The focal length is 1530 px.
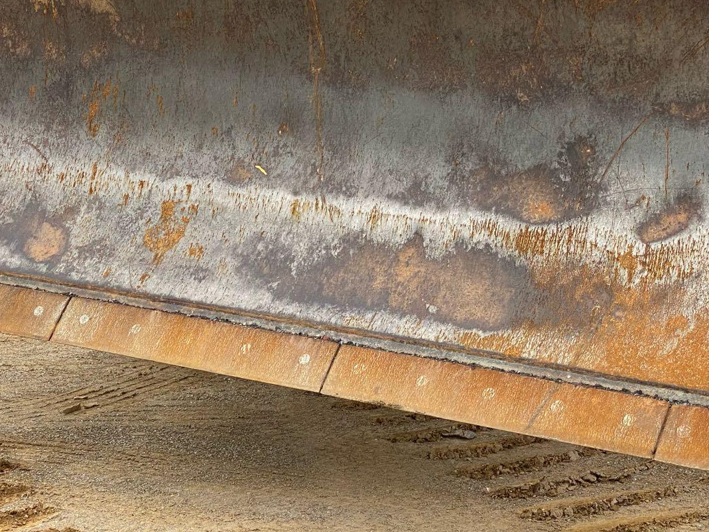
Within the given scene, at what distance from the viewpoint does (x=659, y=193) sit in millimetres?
3365

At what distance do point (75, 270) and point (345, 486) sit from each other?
863mm

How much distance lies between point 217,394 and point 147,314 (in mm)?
887

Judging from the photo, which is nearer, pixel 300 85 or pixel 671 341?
pixel 671 341

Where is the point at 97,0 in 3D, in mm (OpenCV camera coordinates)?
(-688, -708, 4064)

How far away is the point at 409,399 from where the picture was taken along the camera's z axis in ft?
10.8

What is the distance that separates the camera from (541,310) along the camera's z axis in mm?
3370

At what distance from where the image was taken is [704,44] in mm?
3283

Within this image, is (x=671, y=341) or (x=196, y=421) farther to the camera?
(x=196, y=421)

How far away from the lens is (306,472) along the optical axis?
390cm

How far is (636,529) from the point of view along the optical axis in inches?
140

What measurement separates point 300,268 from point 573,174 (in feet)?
2.26

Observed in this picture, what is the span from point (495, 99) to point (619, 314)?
0.61m

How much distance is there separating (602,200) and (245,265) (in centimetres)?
88

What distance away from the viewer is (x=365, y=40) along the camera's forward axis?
12.2ft

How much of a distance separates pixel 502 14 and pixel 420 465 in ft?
3.90

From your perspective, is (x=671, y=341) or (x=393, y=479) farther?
(x=393, y=479)

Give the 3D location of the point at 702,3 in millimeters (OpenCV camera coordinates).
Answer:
(745, -561, 3253)

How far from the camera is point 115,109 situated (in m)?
4.08

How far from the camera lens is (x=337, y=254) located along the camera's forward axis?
12.0ft

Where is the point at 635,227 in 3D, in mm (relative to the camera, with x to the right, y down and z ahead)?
(618, -85, 3365)
